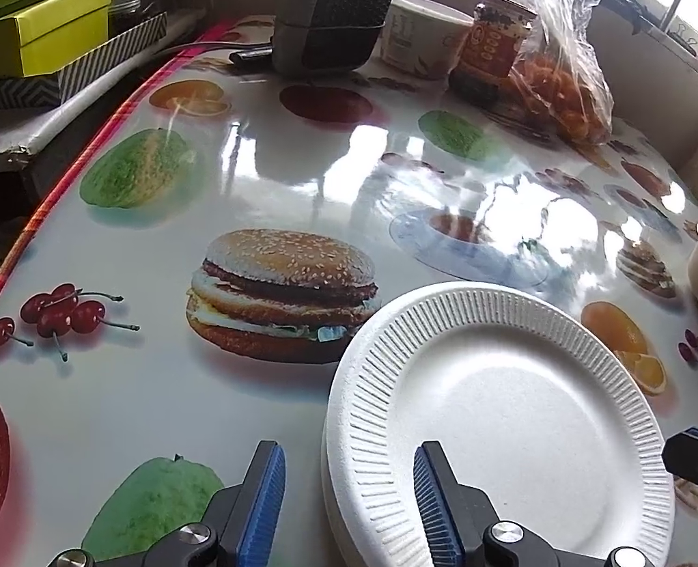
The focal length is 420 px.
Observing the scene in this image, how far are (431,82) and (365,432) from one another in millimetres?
439

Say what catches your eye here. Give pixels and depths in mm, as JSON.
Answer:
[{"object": "grey fan heater", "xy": [332, 9], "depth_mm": 321}, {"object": "red jar", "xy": [492, 44], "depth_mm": 386}, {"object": "fruit-print tablecloth", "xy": [157, 380], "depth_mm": 162}, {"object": "paper cup", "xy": [419, 37], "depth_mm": 422}]

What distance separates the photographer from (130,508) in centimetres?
12.5

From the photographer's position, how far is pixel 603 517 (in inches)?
5.65

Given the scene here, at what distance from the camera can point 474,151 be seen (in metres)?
0.351

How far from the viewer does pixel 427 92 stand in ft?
1.395

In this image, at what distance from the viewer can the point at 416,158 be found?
31.6 cm

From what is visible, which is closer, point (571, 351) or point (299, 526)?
point (299, 526)

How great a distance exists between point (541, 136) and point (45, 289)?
489 millimetres

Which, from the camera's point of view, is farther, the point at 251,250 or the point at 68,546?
the point at 251,250

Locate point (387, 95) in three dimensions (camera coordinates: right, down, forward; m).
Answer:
(0.038, -0.189, 0.392)

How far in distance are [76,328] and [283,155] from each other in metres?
0.177

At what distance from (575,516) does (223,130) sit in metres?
0.324

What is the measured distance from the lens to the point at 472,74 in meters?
0.423

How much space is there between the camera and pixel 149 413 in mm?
152

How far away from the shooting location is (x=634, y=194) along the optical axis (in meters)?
0.418

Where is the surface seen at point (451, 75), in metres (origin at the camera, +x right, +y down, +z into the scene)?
(0.118, -0.248, 0.442)

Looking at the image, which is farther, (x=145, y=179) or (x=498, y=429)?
(x=145, y=179)
